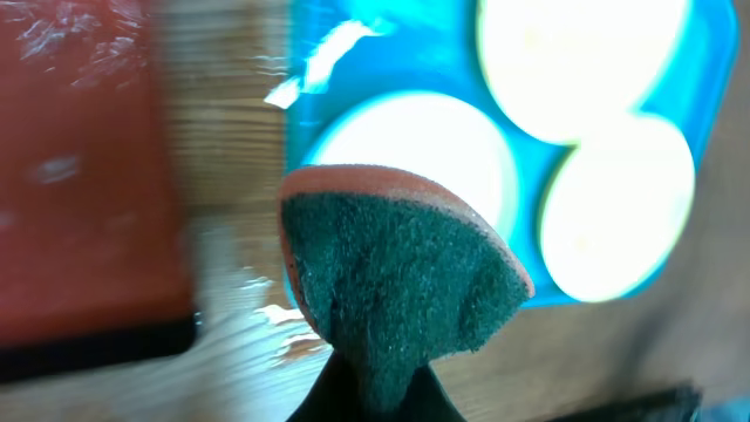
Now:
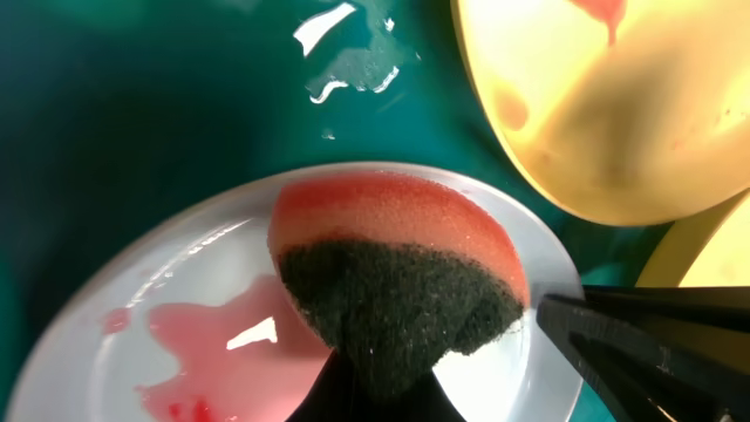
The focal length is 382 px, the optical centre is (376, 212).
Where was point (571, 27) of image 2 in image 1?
[523, 52]
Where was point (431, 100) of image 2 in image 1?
[467, 72]
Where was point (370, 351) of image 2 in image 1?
on the gripper
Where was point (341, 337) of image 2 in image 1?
on the gripper
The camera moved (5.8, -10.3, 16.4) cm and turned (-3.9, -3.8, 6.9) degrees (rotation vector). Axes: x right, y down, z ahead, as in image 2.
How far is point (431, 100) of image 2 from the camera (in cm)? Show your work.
Same point in image 1: (467, 72)
Lens distortion: small
Corrected for the turn = (467, 72) rotated by (3.9, 3.8, -6.9) degrees = (477, 27)
Disparity in y = 27 - 100 = -73 px
Pixels from centre = 27 - 212 = -185 px
Depth = (focal length * move down - pixels from centre * move ahead) / disparity = (382 * (-10.3) - (-185) * 16.4) / (-73) = (-3934.6 - (-3034)) / (-73) = -900.6 / (-73) = 12.3 cm
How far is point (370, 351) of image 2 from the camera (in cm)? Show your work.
Same point in image 1: it moves with the camera, so can't triangulate
Depth by eye ~ 7.0 cm
